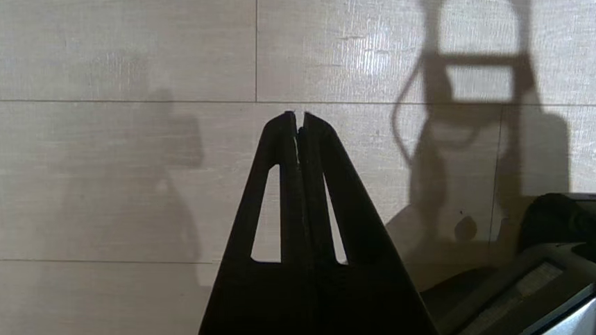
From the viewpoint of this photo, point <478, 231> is 56.7 cm away.
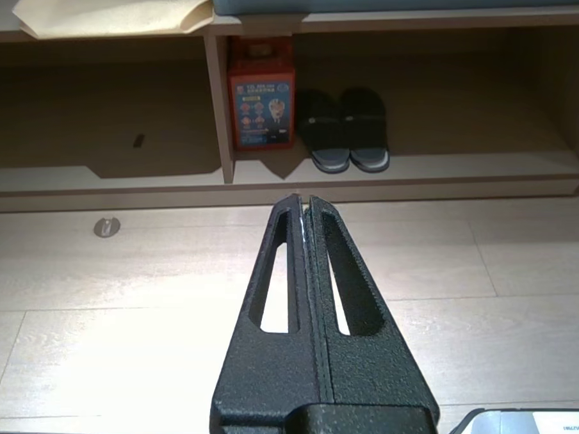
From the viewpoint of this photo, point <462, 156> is 97.1 cm away.
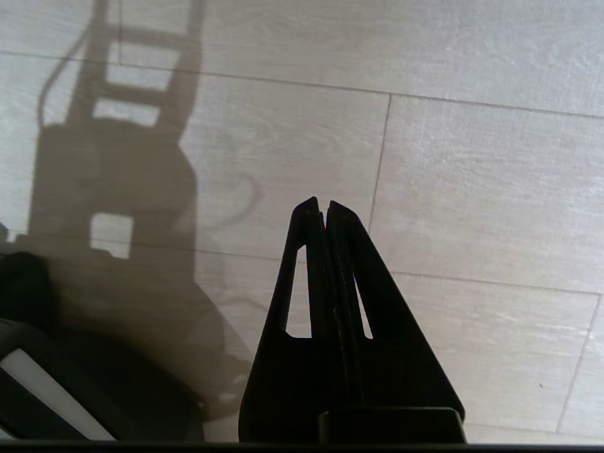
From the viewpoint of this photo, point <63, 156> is 44.1 cm away.
